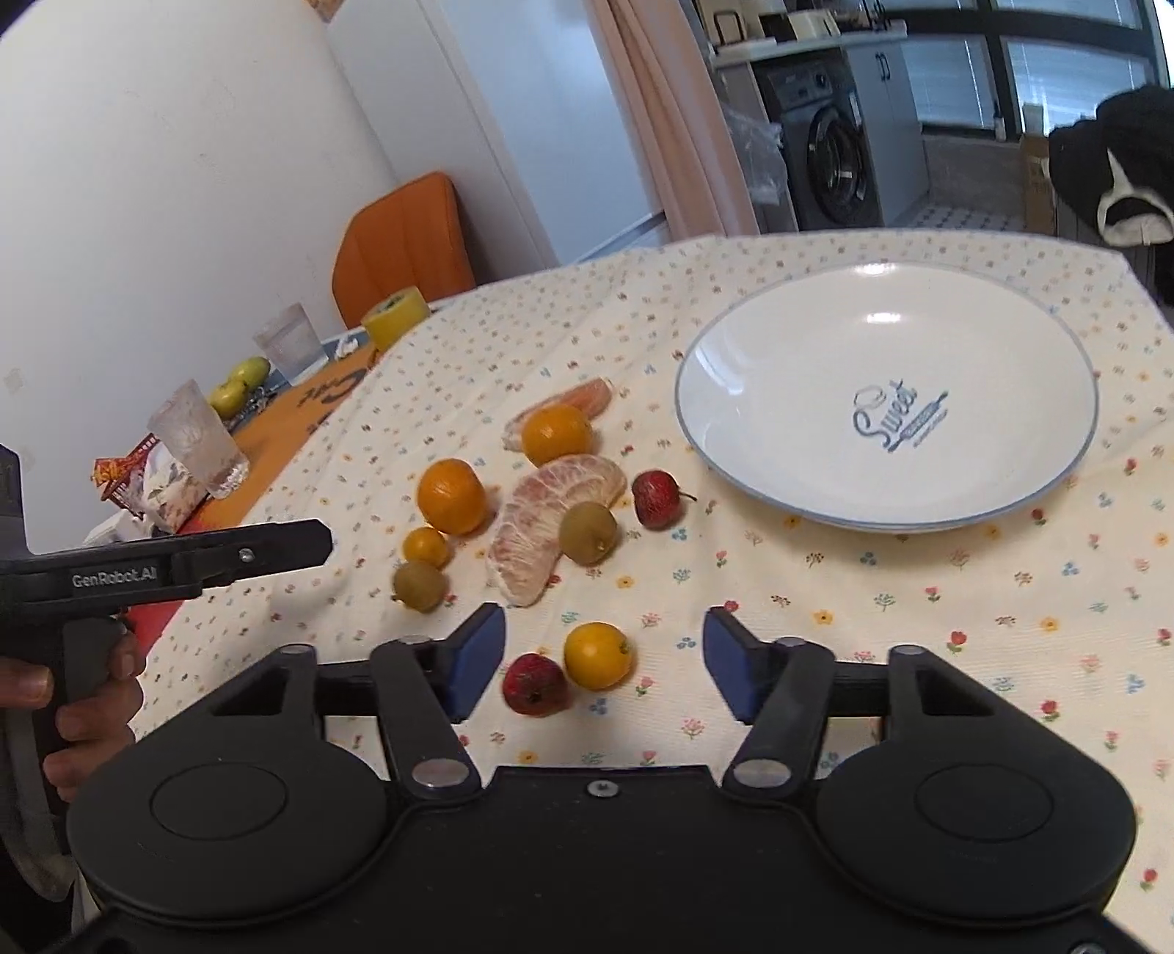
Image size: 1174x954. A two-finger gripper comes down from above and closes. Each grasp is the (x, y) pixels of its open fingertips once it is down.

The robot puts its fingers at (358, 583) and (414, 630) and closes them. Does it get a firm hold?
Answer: No

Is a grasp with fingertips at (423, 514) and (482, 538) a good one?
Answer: Yes

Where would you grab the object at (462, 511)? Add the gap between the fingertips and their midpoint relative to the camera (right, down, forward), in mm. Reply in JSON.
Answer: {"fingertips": [[420, 522], [480, 538]], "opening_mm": 53, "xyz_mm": [-84, 25, 291]}

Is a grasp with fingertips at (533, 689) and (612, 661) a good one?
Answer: No

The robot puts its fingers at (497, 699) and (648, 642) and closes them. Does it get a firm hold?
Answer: Yes

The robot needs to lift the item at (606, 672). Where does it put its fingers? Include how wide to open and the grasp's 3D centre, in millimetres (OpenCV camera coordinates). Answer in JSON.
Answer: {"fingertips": [[561, 636], [582, 724]], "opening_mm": 42, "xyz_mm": [-12, 74, 202]}

